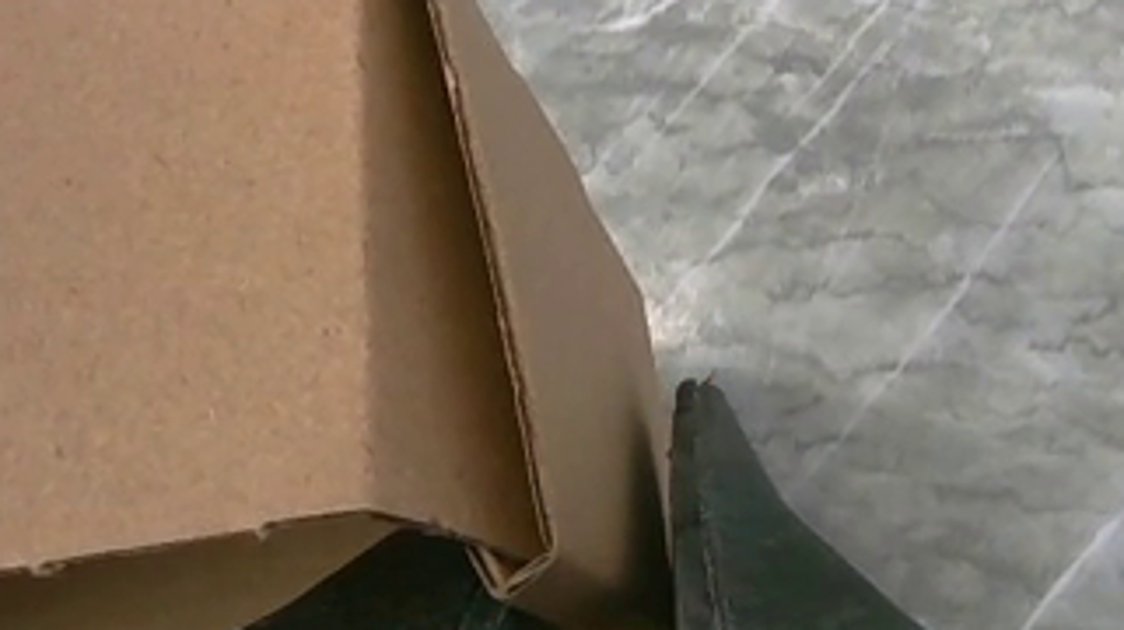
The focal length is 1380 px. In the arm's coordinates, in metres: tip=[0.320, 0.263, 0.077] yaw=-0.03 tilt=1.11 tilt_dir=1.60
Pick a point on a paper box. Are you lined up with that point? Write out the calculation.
Paper box: pixel (110, 281)
Where the gripper would land, going straight down: (627, 418)
Offset right in the picture: about -0.022 m
Offset up in the picture: about 0.002 m
Picture right, in the arm's axes = (cos(yaw), sin(yaw)) = (cos(-0.03), sin(-0.03)) = (1.000, -0.030)
Picture up, in the arm's axes = (-sin(yaw), cos(yaw)) = (0.030, 1.000)
Move = offset right * picture right + offset up * picture up = -0.022 * (1.000, -0.030) + 0.002 * (0.030, 1.000) = (-0.022, 0.003) m
Goal = tip + move = (0.320, 0.263) + (-0.022, 0.003) = (0.298, 0.266) m
Distance to move = sqrt((-0.022)^2 + 0.003^2) = 0.022 m
Lined up (within 0.02 m)? 0.022 >= 0.02, so no
